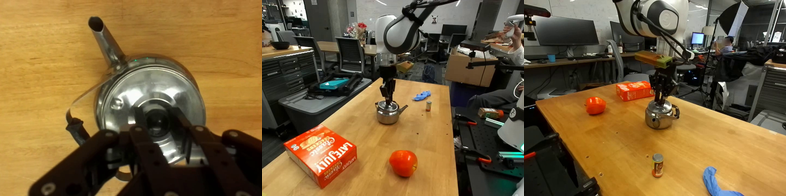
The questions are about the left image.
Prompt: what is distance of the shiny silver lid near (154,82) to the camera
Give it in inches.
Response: 6.7

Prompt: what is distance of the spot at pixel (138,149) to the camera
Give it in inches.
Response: 3.9

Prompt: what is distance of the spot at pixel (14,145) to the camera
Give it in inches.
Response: 10.2

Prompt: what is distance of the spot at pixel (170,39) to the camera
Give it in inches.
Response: 9.7

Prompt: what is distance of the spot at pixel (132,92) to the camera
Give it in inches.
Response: 6.7

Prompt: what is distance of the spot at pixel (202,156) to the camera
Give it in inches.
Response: 3.9

